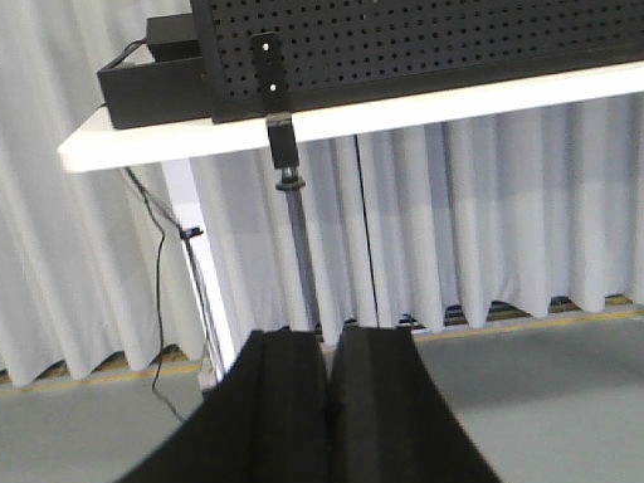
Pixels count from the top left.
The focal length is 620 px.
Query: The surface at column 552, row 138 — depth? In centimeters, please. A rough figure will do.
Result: 148 cm, roughly.
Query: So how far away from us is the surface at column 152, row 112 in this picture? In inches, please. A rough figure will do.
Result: 30 in, roughly.
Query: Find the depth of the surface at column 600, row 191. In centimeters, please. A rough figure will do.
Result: Maybe 151 cm.
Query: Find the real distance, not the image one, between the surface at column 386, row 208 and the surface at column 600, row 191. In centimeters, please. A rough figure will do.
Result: Close to 52 cm.
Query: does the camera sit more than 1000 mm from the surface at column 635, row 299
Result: yes
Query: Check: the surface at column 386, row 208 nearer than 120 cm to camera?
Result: no
